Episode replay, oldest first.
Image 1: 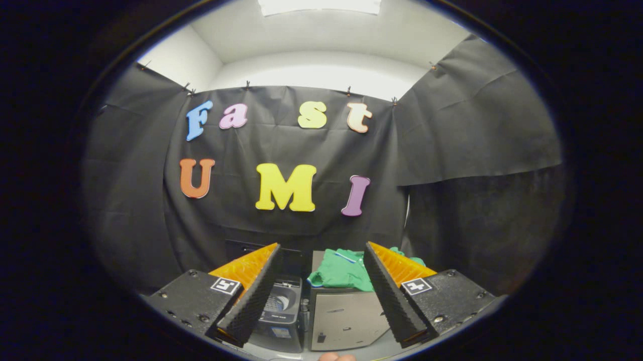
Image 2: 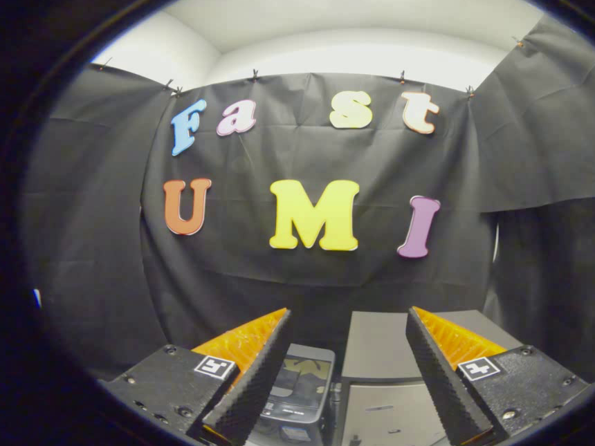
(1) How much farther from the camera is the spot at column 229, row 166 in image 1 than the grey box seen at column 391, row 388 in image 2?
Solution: 0.662 m
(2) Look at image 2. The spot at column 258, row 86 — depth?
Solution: 0.995 m
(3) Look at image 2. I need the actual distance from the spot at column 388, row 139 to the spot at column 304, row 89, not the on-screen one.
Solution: 0.526 m
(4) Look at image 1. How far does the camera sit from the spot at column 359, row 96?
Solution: 1.072 m
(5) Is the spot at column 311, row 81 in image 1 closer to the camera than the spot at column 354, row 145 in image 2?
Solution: No
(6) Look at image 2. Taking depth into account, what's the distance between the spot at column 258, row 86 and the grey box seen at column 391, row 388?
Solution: 1.451 m
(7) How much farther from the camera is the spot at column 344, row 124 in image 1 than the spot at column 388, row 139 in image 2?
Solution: 0.200 m
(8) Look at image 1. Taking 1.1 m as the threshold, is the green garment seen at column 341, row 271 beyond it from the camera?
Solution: No
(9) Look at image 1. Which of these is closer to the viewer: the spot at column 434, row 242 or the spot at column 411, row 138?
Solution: The spot at column 434, row 242
